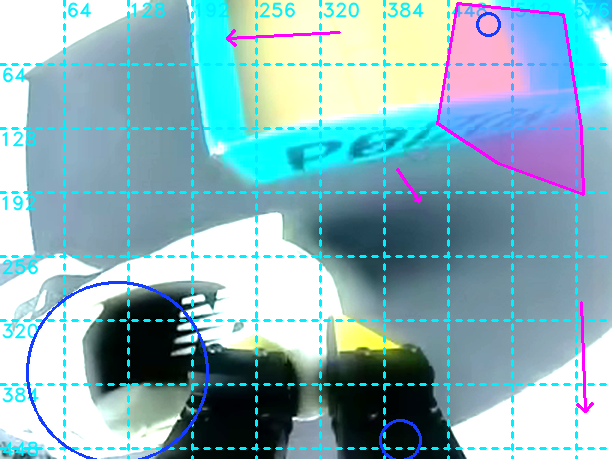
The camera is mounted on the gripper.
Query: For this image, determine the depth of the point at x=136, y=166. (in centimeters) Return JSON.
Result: {"result_cm": 38.1}
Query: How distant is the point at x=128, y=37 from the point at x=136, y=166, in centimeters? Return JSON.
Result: {"result_cm": 20.3}
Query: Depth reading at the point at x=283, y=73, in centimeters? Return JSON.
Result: {"result_cm": 36.7}
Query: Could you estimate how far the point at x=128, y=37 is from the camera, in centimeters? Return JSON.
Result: {"result_cm": 37.8}
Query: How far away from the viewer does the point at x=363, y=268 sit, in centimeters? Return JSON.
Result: {"result_cm": 37.8}
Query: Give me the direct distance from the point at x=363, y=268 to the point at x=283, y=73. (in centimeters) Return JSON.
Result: {"result_cm": 25.0}
